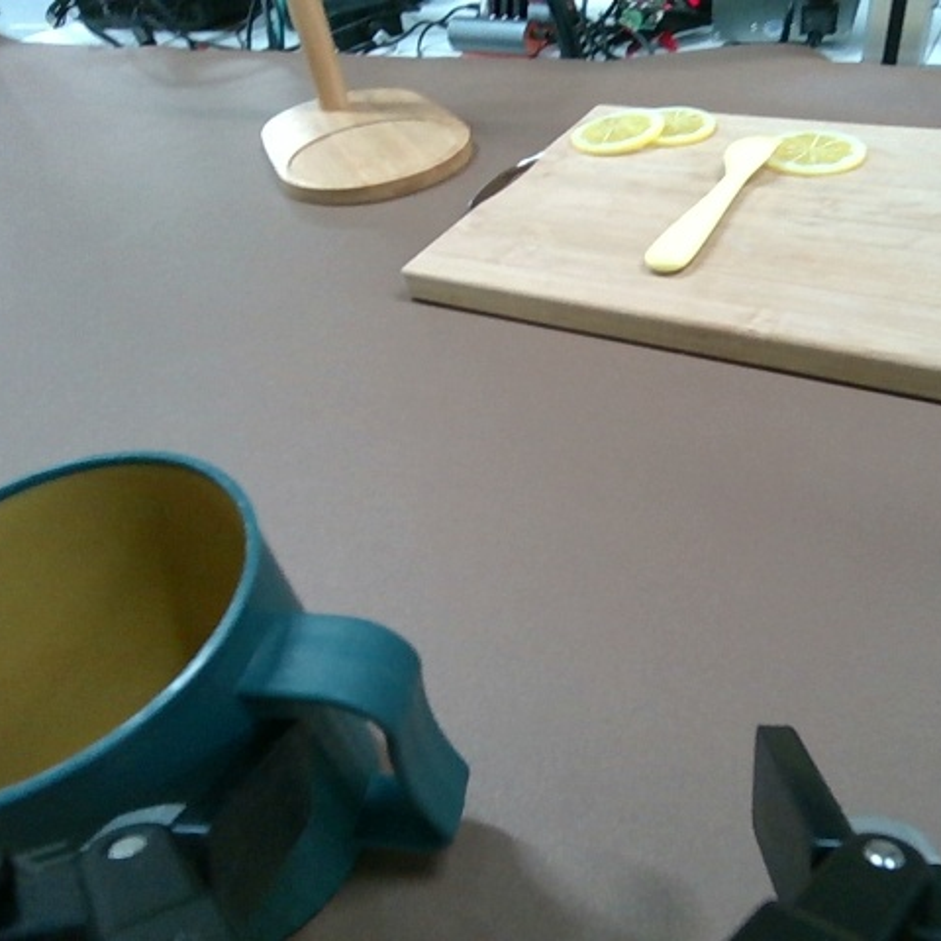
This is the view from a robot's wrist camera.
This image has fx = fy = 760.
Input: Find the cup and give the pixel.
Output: <95, 669>
